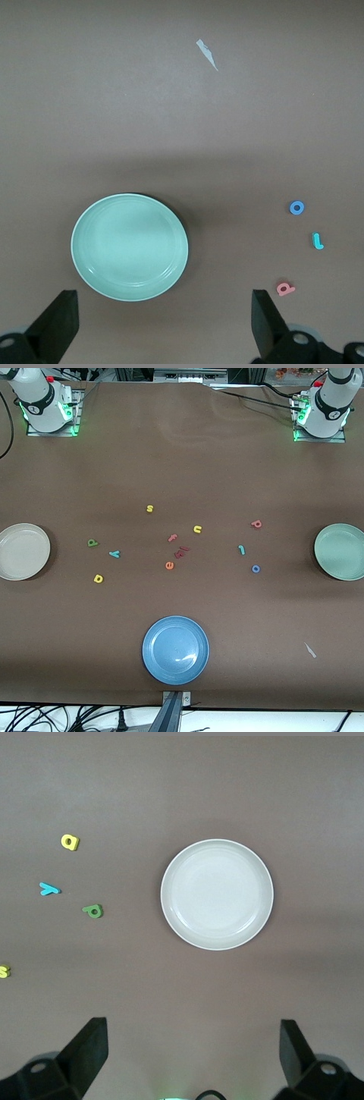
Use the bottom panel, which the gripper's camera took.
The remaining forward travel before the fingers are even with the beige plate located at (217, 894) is 382 mm.
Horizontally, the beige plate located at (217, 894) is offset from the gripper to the right.
